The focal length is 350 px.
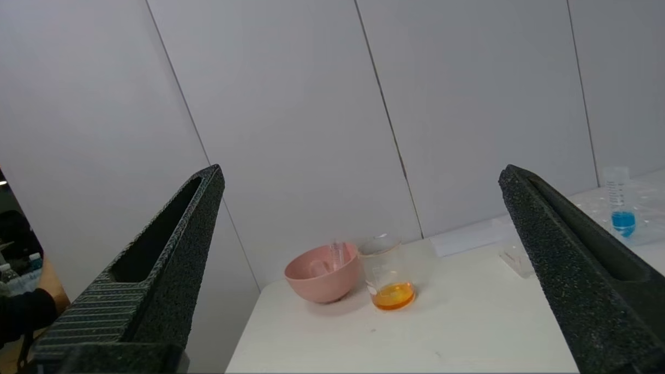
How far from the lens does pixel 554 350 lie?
0.392 m

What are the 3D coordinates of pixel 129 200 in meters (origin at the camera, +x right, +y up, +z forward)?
(-0.456, -0.030, 0.788)

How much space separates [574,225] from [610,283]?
0.021 meters

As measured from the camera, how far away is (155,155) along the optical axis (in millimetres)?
763

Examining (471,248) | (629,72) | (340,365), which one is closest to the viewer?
(340,365)

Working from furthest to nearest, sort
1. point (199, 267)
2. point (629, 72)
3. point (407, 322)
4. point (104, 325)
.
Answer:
point (629, 72) > point (407, 322) > point (199, 267) > point (104, 325)

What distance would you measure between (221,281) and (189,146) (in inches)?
12.64

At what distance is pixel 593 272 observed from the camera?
75mm

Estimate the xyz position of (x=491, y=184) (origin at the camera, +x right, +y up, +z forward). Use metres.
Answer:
(0.350, 0.007, 0.771)

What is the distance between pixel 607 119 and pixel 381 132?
476 mm

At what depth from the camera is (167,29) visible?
0.702m

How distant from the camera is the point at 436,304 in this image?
534 millimetres

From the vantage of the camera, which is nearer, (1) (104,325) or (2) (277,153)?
(1) (104,325)

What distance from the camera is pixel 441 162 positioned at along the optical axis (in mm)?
763

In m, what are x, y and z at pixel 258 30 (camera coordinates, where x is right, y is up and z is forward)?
(-0.149, 0.315, 0.703)

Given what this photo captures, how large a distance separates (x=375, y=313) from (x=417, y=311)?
0.069m

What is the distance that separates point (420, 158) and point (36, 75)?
82.4 cm

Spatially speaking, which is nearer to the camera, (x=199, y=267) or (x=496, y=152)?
(x=199, y=267)

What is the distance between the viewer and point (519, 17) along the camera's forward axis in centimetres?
68.7

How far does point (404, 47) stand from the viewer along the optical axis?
70.6 centimetres

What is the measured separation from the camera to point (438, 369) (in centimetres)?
42.0

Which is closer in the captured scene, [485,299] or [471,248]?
[485,299]

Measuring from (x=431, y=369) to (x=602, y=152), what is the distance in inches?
25.03
